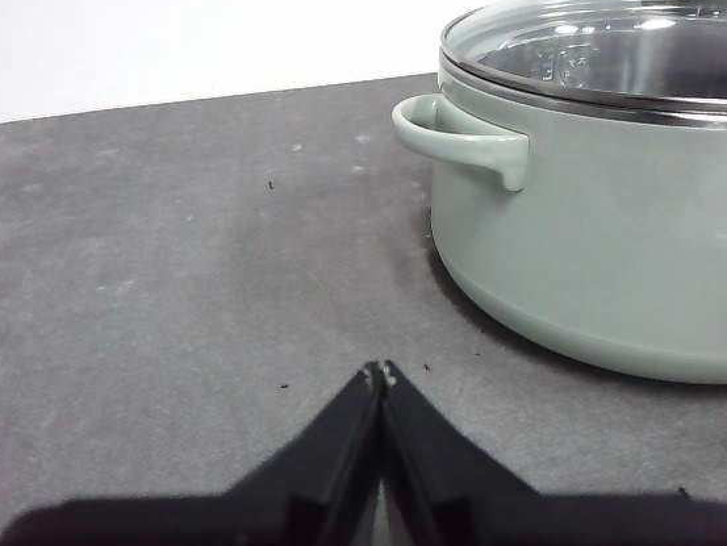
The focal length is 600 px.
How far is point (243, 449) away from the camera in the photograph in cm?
27.6

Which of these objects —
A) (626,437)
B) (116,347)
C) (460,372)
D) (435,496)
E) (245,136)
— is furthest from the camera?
(245,136)

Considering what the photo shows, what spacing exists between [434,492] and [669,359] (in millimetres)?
211

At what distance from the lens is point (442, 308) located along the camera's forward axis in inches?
13.76

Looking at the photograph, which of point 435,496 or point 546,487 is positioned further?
point 546,487

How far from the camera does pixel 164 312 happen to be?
36.7cm

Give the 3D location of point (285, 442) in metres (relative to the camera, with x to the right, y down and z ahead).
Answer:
(-0.035, 0.078, 0.276)

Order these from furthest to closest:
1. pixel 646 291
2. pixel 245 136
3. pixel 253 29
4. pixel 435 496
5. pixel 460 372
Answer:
1. pixel 253 29
2. pixel 245 136
3. pixel 460 372
4. pixel 646 291
5. pixel 435 496

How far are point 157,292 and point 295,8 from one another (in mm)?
460

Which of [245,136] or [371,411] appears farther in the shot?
[245,136]

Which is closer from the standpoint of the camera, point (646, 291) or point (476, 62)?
point (646, 291)

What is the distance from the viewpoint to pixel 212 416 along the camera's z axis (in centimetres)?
29.3

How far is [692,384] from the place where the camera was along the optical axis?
0.930 feet

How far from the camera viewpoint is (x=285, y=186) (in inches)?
19.85

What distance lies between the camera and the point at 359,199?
1.549 ft

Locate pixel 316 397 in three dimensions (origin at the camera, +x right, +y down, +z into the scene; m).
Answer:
(-0.023, 0.062, 0.298)

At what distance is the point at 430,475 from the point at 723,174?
7.12 inches

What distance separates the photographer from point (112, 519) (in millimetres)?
56

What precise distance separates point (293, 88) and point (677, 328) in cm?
59.2

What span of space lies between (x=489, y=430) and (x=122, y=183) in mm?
404

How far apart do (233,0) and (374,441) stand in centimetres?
68.7

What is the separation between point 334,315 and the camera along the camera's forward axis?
35.2 centimetres

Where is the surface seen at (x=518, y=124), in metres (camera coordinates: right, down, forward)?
(0.063, -0.061, 0.241)
